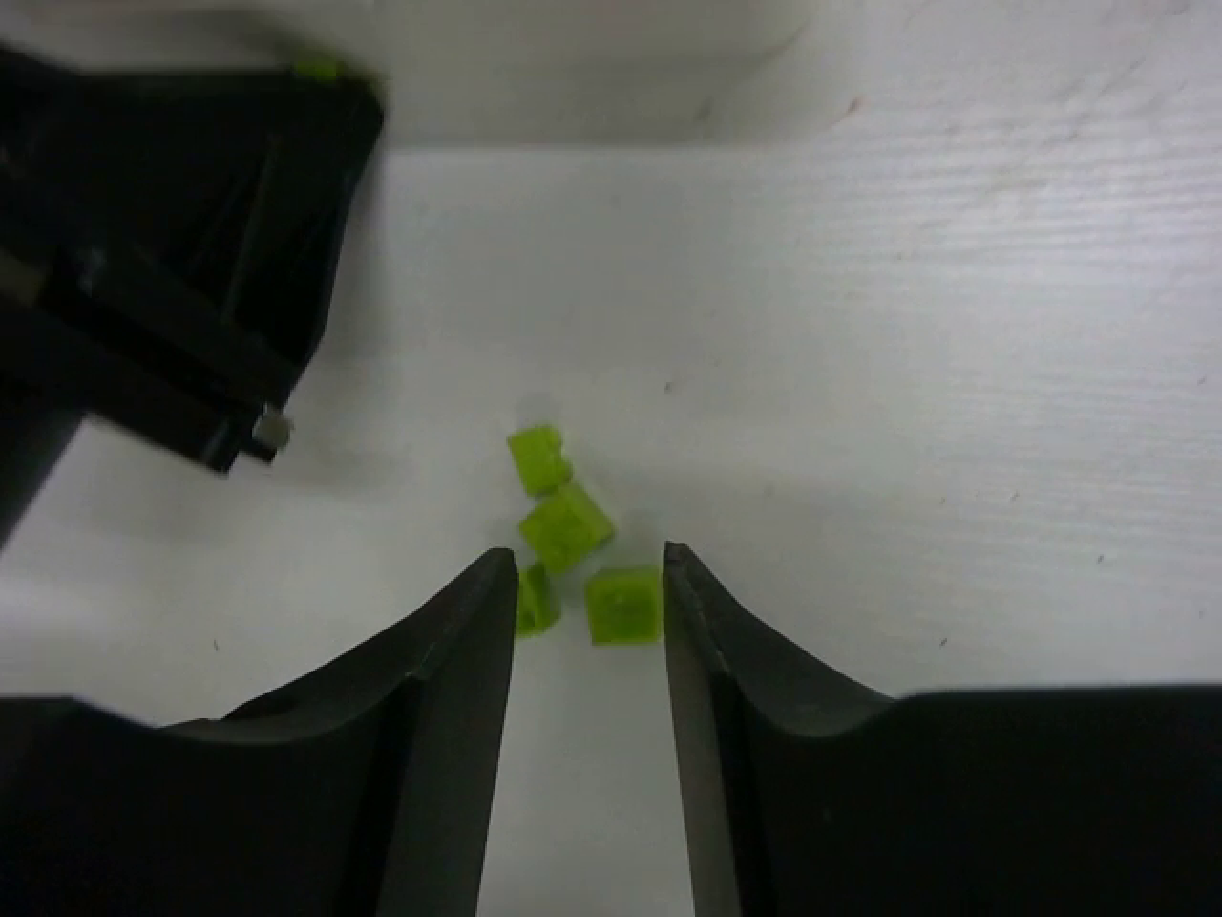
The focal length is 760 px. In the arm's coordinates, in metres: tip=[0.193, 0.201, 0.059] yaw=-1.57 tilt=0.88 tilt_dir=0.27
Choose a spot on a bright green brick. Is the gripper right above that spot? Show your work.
Bright green brick: at (566, 526)
Spot straight below the gripper: (641, 536)
Gap right in the image ~ -0.015 m
Gap up in the image ~ 0.003 m
Image right, in the arm's axes = (cos(yaw), sin(yaw)) = (cos(-1.57), sin(-1.57)) = (0.001, -1.000)
Image up, in the arm's axes = (-sin(yaw), cos(yaw)) = (1.000, 0.001)
Move = gap right * image right + gap up * image up = -0.015 * (0.001, -1.000) + 0.003 * (1.000, 0.001) = (0.003, 0.015) m
Goal = tip + move = (0.193, 0.201) + (0.003, 0.015) = (0.196, 0.216) m
Length of the move = sqrt(0.003**2 + 0.015**2) = 0.015 m
Lined up (within 0.02 m)? 0.015 < 0.02, so yes
